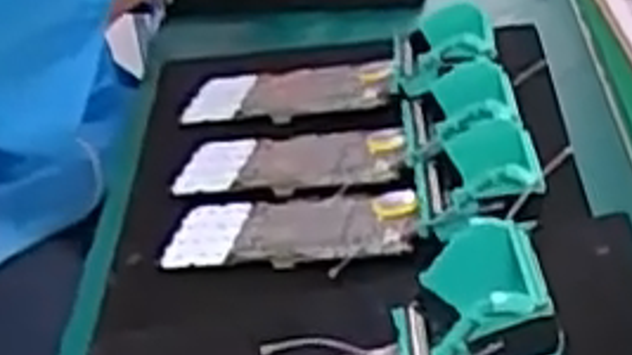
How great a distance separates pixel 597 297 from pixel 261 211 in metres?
0.233

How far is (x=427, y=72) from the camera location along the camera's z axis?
78.2 cm

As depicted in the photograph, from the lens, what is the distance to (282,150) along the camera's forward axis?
780 mm

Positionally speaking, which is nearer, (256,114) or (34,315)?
(256,114)

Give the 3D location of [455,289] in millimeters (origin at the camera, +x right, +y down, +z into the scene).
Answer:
(53, 42, 497)

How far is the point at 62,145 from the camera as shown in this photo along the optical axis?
91.0cm

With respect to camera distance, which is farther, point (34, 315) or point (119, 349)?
point (34, 315)

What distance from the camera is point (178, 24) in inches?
40.79

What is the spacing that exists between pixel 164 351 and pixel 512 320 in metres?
0.205

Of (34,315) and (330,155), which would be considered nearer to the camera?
(330,155)

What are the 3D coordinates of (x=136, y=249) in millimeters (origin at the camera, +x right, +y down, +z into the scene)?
(-94, 38, 697)

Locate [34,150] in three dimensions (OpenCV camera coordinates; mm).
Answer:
(-194, -19, 920)

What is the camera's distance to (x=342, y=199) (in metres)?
0.713

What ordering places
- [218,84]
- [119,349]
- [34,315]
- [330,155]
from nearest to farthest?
[119,349] < [330,155] < [218,84] < [34,315]

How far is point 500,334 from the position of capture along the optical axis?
44.5 cm

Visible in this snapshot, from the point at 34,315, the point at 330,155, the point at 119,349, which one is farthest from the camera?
the point at 34,315

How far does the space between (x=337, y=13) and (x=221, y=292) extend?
0.390 meters

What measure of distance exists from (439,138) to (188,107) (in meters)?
0.201

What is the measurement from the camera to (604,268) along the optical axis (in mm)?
549

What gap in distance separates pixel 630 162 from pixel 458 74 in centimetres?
11.0

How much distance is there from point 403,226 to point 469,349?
0.704 ft

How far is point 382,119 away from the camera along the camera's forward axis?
0.771m

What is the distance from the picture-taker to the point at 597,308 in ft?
1.732
